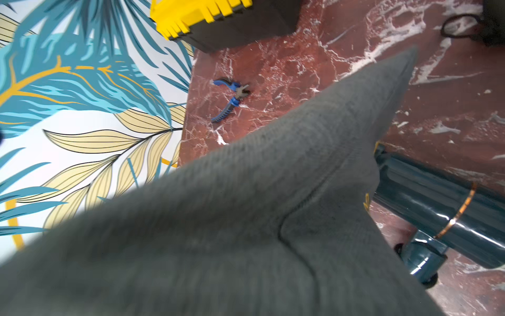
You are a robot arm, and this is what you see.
In camera terms, does the TCP go up or down to point at the yellow toolbox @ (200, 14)? Tell me briefly. Needs to go up.
whats the distance gripper tips -> the pliers
Answer in a sentence. I estimate 40.6 centimetres.
left/right distance from the fingertips to the teal hair dryer
Tell me briefly. Around 18.8 centimetres right.
Would lining up on the yellow toolbox mean heading right? (Y/N) N
